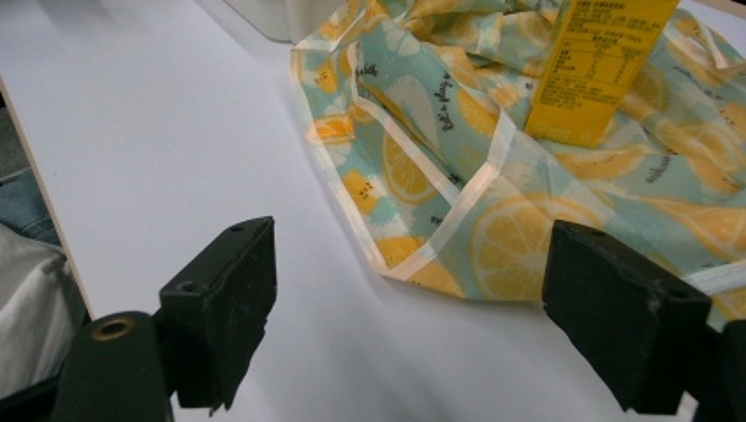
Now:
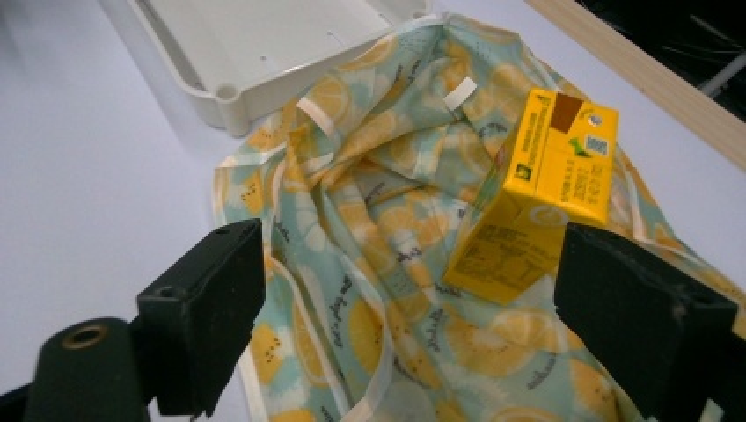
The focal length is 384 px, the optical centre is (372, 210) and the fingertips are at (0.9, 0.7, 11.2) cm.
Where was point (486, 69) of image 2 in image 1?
out of view
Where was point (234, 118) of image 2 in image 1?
[300, 21]
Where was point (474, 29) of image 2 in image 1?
out of view
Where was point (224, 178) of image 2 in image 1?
[298, 61]
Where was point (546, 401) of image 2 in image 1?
[671, 190]
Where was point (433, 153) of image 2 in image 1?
[494, 28]
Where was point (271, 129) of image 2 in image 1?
[338, 19]
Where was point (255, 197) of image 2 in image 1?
[328, 81]
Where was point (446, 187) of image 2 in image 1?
[510, 62]
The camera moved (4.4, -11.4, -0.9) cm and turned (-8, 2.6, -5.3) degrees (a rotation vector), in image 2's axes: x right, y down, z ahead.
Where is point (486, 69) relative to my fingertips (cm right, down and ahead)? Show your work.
Same point in image 1: out of view, so can't triangulate
Depth ≈ 25.5 cm
Right of the camera = (x - centre x) * depth / focal length = (486 - 372) * 25.5 / 384 = 7.6 cm
Down from the camera = (y - centre y) * depth / focal length = (69 - 210) * 25.5 / 384 = -9.4 cm
Offset = (right, down, depth) - fingertips = (7.6, -9.4, 25.5) - (0.9, 0.7, 11.2) = (6.7, -10.1, 14.3) cm
Is that point where the fingertips would close? no
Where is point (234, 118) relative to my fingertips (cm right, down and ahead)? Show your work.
Same point in image 1: (300, 21)
Lens distortion: small
With the camera's turn undone = (300, 21) rotated by (8, -2.6, 5.3) degrees = (297, -61)
Shift in y = -61 - 118 = -179 px
Pixels from centre = -61 - 210 = -271 px
Depth = (focal length * move down - pixels from centre * move ahead) / shift = (384 * (-11.4) - (-271) * (-0.9)) / (-179) = (-4377.6 - 243.9) / (-179) = -4621.5 / (-179) = 25.8 cm
Right of the camera = (x - centre x) * depth / focal length = (234 - 372) * 25.8 / 384 = -9.3 cm
Down from the camera = (y - centre y) * depth / focal length = (118 - 210) * 25.8 / 384 = -6.2 cm
Offset = (right, down, depth) - fingertips = (-9.3, -6.2, 25.8) - (0.9, 0.7, 11.2) = (-10.2, -6.9, 14.6) cm
Is that point where the fingertips would close? no
